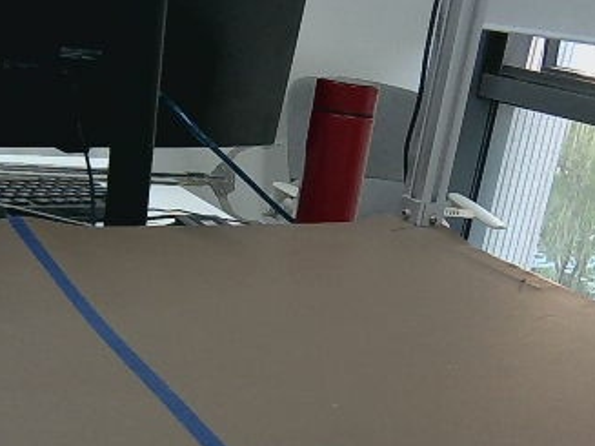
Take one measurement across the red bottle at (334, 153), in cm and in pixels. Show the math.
Real span ≈ 6.1 cm
Edge pixels: (306, 148), (367, 159)
Apparent span = √((367 - 306)² + (159 - 148)²) = 62 px
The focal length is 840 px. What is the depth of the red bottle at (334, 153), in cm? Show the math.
Depth = focal length × real span / apparent span = 840 × 6.1 / 62 = 82.6 cm
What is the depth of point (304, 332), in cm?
50.3
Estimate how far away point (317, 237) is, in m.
0.703
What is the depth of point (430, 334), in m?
0.533
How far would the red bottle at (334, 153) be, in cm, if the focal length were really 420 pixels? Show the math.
Depth = focal length × real span / apparent span = 420 × 6.1 / 62 = 41.3 cm
